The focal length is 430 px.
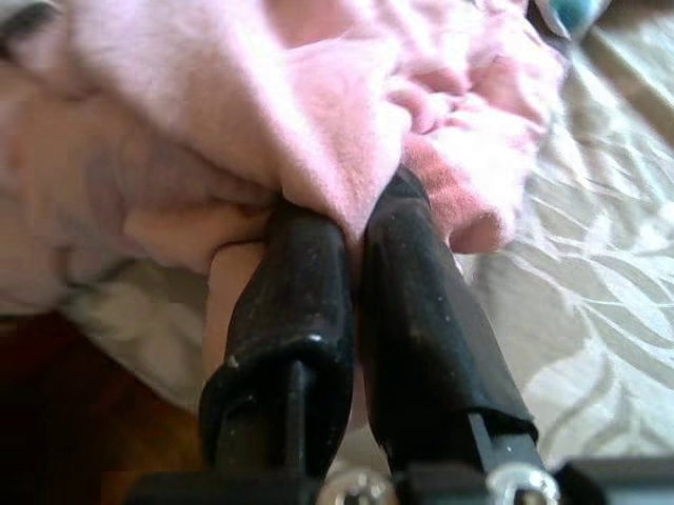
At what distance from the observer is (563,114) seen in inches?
8.64

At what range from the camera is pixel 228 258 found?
86 millimetres

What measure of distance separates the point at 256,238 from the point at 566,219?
0.560 feet

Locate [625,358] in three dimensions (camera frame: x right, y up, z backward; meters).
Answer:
(0.123, -0.046, -0.175)

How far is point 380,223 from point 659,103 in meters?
0.246

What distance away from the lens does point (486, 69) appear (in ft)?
0.534

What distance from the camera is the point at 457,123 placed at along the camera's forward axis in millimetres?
131

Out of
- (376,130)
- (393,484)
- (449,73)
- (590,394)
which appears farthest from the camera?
(590,394)

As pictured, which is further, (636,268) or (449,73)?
(636,268)

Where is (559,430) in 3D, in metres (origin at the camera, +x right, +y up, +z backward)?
(0.088, -0.070, -0.162)

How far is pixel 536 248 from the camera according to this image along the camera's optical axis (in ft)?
0.627

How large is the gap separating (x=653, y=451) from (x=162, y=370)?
0.204 m

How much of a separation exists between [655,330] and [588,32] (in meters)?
0.173

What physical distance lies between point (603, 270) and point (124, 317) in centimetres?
21.8

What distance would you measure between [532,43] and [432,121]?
10.9 cm

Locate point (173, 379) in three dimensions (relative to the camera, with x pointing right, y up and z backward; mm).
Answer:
(-72, -58, -189)

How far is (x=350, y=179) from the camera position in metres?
0.069

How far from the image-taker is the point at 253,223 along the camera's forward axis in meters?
0.082

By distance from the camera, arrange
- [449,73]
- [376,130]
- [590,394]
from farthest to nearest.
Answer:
[590,394] > [449,73] > [376,130]

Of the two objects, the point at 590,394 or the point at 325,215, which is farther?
the point at 590,394

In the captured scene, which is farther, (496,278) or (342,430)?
(496,278)

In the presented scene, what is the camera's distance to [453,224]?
0.334 feet

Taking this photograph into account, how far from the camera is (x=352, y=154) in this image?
0.235 ft
